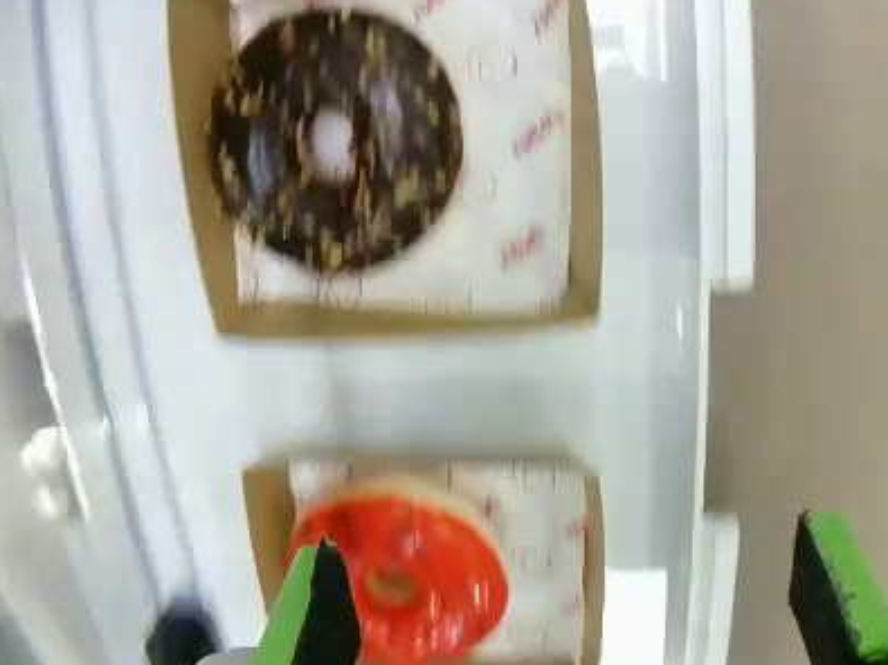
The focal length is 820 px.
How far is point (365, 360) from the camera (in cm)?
32.2
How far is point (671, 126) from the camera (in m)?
0.284
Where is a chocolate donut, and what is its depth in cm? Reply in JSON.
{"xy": [347, 61], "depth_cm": 26.2}
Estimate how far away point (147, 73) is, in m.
0.296
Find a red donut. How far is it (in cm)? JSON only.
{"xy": [421, 556], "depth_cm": 31.6}
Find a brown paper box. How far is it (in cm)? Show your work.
Pixel: (201, 50)
Edge pixels: (183, 162), (595, 123)
Size in the image = √((595 − 183)² + (162 − 123)²) = 414 px
Physical size ≈ 14.8 cm
Distance from the camera = focal length × physical size ÷ size in the image = 820 × 14.8 ÷ 414 = 29.3 cm
